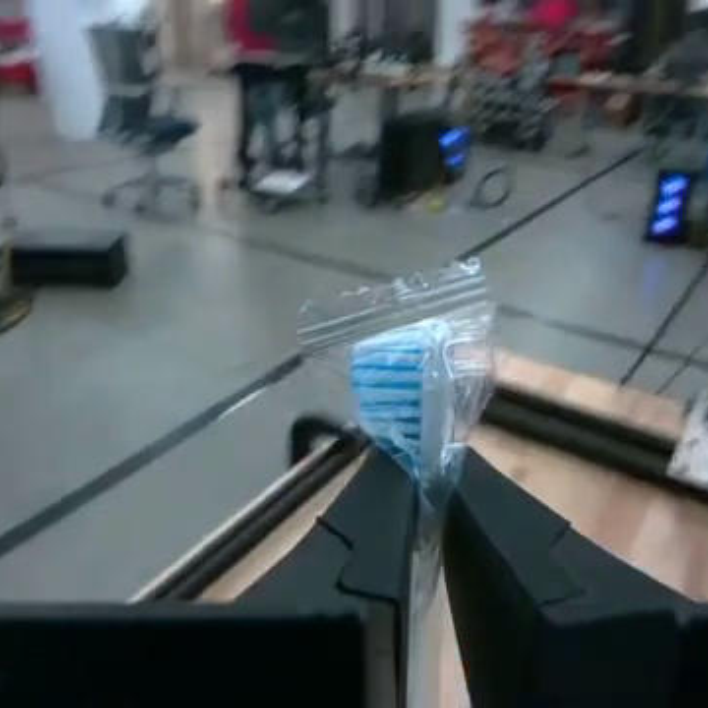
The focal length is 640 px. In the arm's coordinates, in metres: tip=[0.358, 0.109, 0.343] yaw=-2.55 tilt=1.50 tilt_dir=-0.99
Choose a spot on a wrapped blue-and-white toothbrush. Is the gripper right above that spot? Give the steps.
Wrapped blue-and-white toothbrush: at (410, 374)
Where the gripper would land: (424, 470)
Error right in the picture ≈ -0.005 m
Error up in the picture ≈ -0.002 m
Picture right, in the arm's axes = (cos(yaw), sin(yaw)) = (cos(-2.55), sin(-2.55)) = (-0.830, -0.558)
Picture up, in the arm's axes = (-sin(yaw), cos(yaw)) = (0.558, -0.830)
Move = error right × picture right + error up × picture up = -0.005 × (-0.830, -0.558) + (-0.002) × (0.558, -0.830) = (0.003, 0.004) m
Target = tip + move = (0.358, 0.109) + (0.003, 0.004) = (0.361, 0.113) m
Distance to move = √(0.003² + 0.004²) = 0.005 m
Lined up (within 0.02 m)? 0.005 < 0.02, so yes
